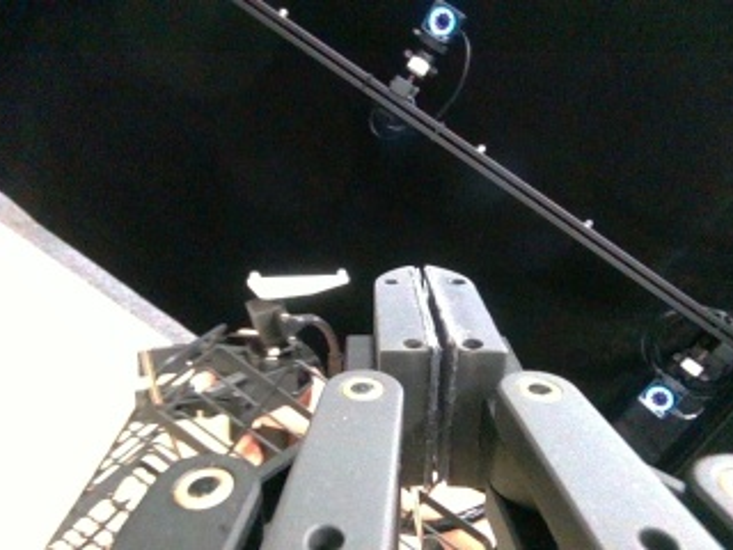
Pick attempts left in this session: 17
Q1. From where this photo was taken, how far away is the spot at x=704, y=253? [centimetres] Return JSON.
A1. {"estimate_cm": 114.9}

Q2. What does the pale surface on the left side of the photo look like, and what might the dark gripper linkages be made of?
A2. Plain white surface; linkages look like metal or hard plastic

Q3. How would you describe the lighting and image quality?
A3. High contrast, grainy, with overexposed white areas

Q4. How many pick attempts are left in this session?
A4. There are 17 pick attempts left in this session.

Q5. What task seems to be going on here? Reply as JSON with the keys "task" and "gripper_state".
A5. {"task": "unclear", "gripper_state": "closed, with nothing clearly held"}

